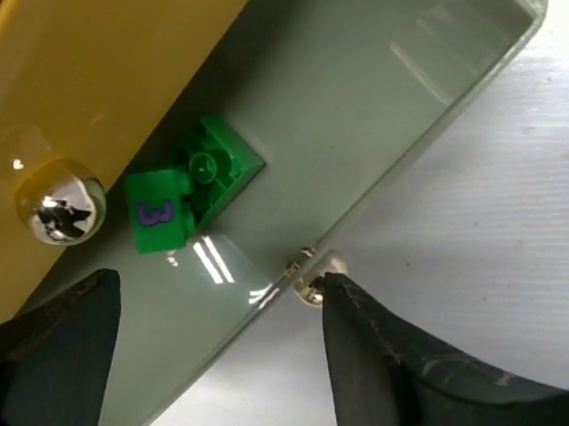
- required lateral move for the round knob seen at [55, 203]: left
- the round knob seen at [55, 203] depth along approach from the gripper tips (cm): 0.7
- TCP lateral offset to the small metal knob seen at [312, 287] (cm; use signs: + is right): +3.3
